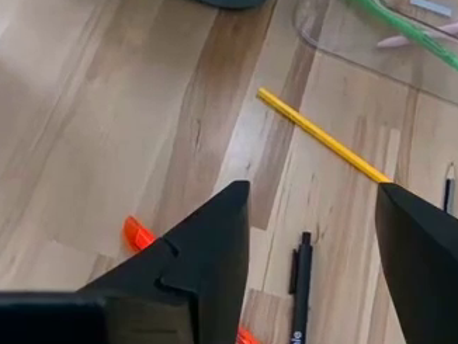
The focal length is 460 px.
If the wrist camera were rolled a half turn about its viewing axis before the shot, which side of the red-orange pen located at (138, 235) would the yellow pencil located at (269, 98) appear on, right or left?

left

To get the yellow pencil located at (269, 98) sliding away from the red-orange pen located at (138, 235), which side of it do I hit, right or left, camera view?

left

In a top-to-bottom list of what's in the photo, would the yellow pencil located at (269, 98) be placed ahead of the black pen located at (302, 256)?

yes

